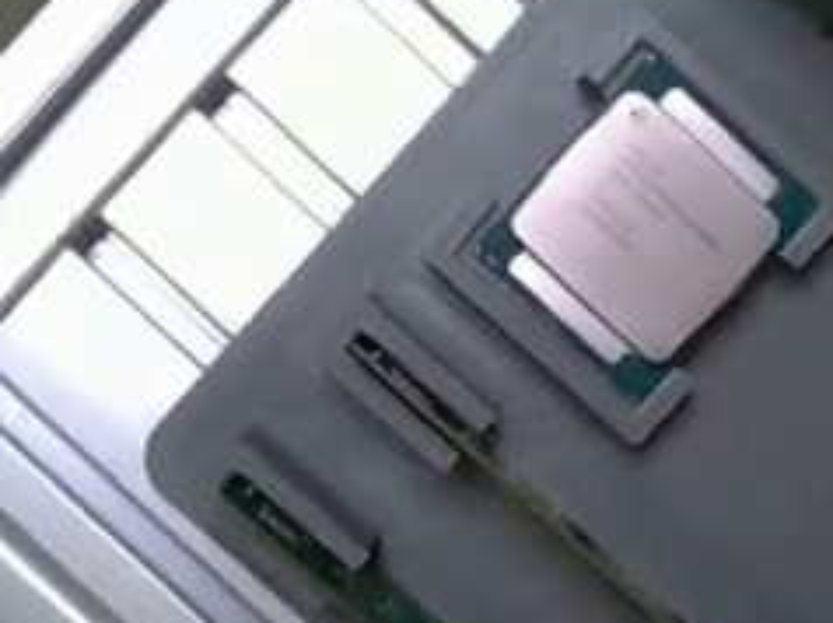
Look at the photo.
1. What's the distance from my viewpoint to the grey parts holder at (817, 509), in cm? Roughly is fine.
I'd estimate 29 cm.
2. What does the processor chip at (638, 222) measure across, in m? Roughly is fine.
It measures about 0.04 m.
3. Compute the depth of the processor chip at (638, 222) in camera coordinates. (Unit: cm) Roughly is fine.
Roughly 27 cm from the viewpoint.
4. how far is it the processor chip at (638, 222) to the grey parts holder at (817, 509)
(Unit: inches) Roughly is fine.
Looks like 3 in.
